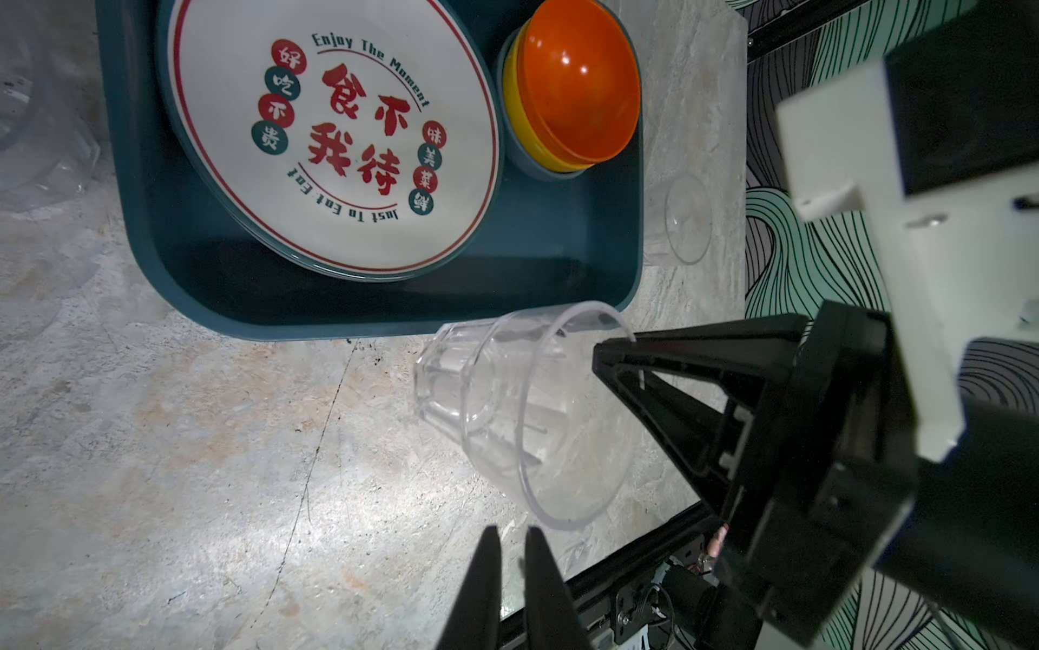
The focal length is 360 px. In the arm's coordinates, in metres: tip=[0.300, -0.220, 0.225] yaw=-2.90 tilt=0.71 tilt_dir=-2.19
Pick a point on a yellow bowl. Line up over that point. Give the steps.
Yellow bowl: at (514, 106)
Where the gripper would land: (348, 401)
Gap right in the image ≈ 0.108 m
Gap up in the image ≈ 0.208 m
Image right, in the arm's axes = (cos(yaw), sin(yaw)) = (cos(-2.90), sin(-2.90)) = (-0.971, -0.239)
Image up, in the arm's axes = (-sin(yaw), cos(yaw)) = (0.239, -0.971)
Move = gap right × image right + gap up × image up = 0.108 × (-0.971, -0.239) + 0.208 × (0.239, -0.971) = (-0.055, -0.228) m
Target = tip + move = (0.300, -0.220) + (-0.055, -0.228) = (0.245, -0.448) m
Distance to move = √((-0.055)² + (-0.228)²) = 0.235 m
Already lined up (within 0.02 m)? 0.235 ≥ 0.02, so no
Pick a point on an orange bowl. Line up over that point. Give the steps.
Orange bowl: at (575, 57)
Where the gripper would land: (348, 401)
Gap right in the image ≈ 0.162 m
Gap up in the image ≈ 0.256 m
Image right, in the arm's axes = (cos(yaw), sin(yaw)) = (cos(-2.90), sin(-2.90)) = (-0.971, -0.239)
Image up, in the arm's axes = (-sin(yaw), cos(yaw)) = (0.239, -0.971)
Move = gap right × image right + gap up × image up = 0.162 × (-0.971, -0.239) + 0.256 × (0.239, -0.971) = (-0.096, -0.287) m
Target = tip + move = (0.300, -0.220) + (-0.096, -0.287) = (0.204, -0.507) m
Distance to move = √((-0.096)² + (-0.287)²) = 0.303 m
Already lined up (within 0.02 m)? 0.303 ≥ 0.02, so no
